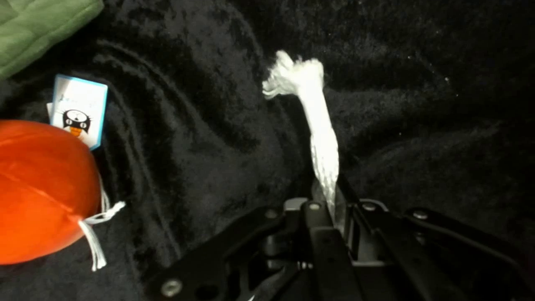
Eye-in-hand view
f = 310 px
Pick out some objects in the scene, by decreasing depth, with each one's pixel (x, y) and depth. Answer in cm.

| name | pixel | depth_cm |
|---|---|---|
| green plush toy | [29, 29] | 15.3 |
| orange plush ball | [49, 182] | 14.9 |

